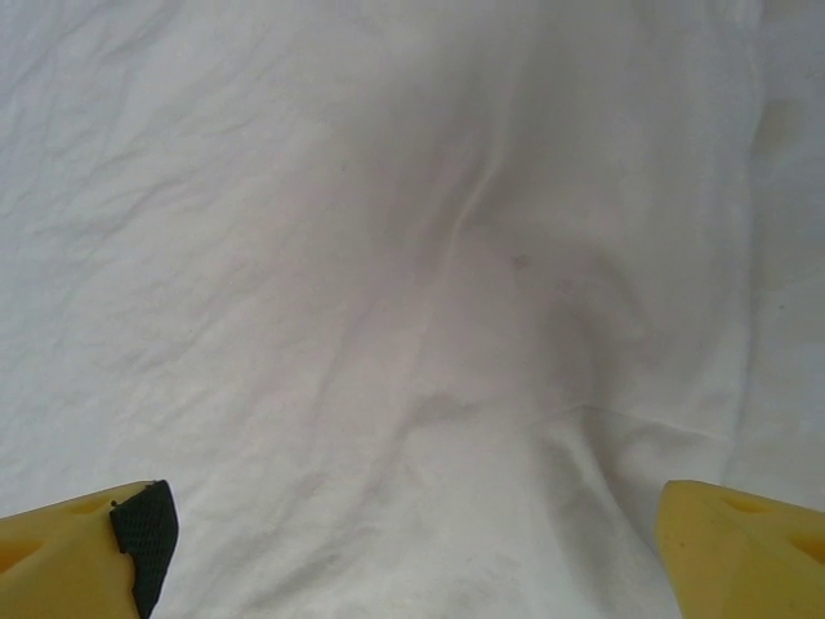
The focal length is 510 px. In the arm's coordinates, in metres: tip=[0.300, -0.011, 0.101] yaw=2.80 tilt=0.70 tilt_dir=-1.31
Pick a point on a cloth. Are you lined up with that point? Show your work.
Cloth: pixel (379, 274)
Spot straight below the gripper: (527, 444)
Gap right in the image ~ -0.057 m
Gap up in the image ~ 0.065 m
Image right, in the arm's axes = (cos(yaw), sin(yaw)) = (cos(2.80), sin(2.80)) = (-0.942, 0.335)
Image up, in the arm's axes = (-sin(yaw), cos(yaw)) = (-0.335, -0.942)
Move = gap right * image right + gap up * image up = -0.057 * (-0.942, 0.335) + 0.065 * (-0.335, -0.942) = (0.032, -0.080) m
Target = tip + move = (0.300, -0.011) + (0.032, -0.080) = (0.332, -0.091) m
Distance to move = sqrt(0.032**2 + (-0.080)**2) = 0.086 m
Lined up (within 0.02 m)? 0.086 >= 0.02, so no
